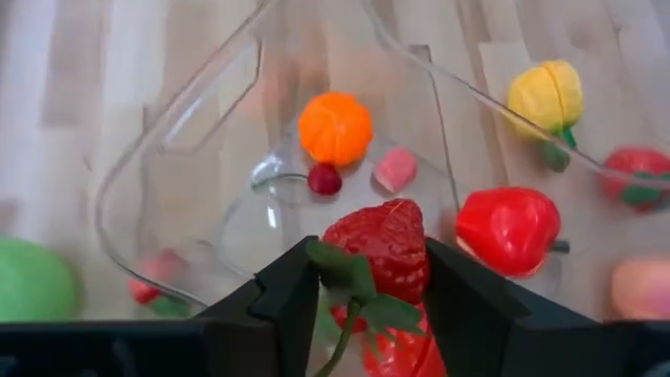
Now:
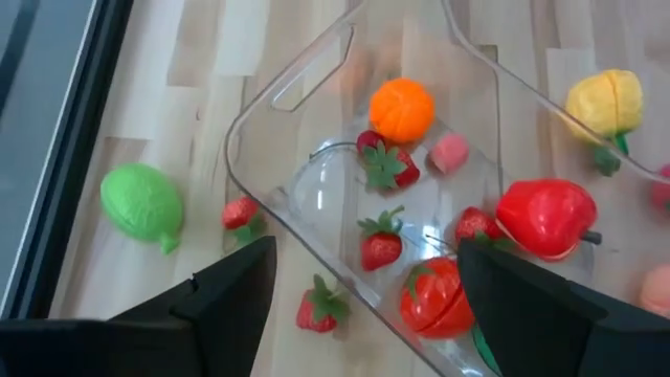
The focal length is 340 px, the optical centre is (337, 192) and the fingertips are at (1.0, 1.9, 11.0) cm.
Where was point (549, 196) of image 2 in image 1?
[510, 208]
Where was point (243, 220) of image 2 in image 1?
[154, 292]
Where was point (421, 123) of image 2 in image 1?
[360, 140]
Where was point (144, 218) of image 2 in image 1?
[10, 311]
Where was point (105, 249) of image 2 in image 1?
out of view
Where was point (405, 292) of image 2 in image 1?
[366, 346]
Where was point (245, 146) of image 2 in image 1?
[152, 191]
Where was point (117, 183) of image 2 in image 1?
out of view
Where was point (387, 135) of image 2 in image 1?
[324, 160]
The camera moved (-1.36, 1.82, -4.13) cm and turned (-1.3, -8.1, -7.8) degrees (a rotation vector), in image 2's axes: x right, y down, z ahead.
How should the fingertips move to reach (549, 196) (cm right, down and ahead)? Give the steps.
Same point in image 1: (510, 208)
Lens distortion: small
With the camera's turn undone = (510, 208) rotated by (1.3, 8.1, 7.8) degrees = (571, 230)
Disparity in y = 230 − 196 = 34 px
Pixels from centre = 230 − 192 = 38 px
Depth = (focal length × move down − pixels from centre × move ahead) ÷ disparity = (340 × 1.82 − 38 × (-4.13)) ÷ 34 = (618.8 − (-156.94)) ÷ 34 = 775.74 ÷ 34 = 22.8 cm
Right of the camera = (x − centre x) × depth ÷ focal length = (549 − 337) × 22.8 ÷ 340 = 14.2 cm
Down from the camera = (y − centre y) × depth ÷ focal length = (196 − 192) × 22.8 ÷ 340 = 0.3 cm
Offset = (right, down, depth) − fingertips = (14.2, 0.3, 22.8) − (1.0, 1.9, 11.0) = (13.2, -1.6, 11.8) cm
Between the fingers? no
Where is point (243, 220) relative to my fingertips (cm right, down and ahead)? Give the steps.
Same point in image 1: (154, 292)
Lens distortion: small
With the camera's turn undone = (154, 292) rotated by (1.3, 8.1, 7.8) degrees = (202, 257)
Disparity in x = 202 − 243 = -41 px
Pixels from centre = 202 − 337 = -135 px
Depth = (focal length × move right − pixels from centre × move ahead) ÷ disparity = (340 × (-1.36) − (-135) × (-4.13)) ÷ (-41) = (-462.4 − 557.55) ÷ (-41) = -1019.95 ÷ (-41) = 24.9 cm
Right of the camera = (x − centre x) × depth ÷ focal length = (243 − 337) × 24.9 ÷ 340 = -6.9 cm
Down from the camera = (y − centre y) × depth ÷ focal length = (220 − 192) × 24.9 ÷ 340 = 2.1 cm
Offset = (right, down, depth) − fingertips = (-6.9, 2.1, 24.9) − (1.0, 1.9, 11.0) = (-7.9, 0.2, 13.9) cm
Between the fingers? no
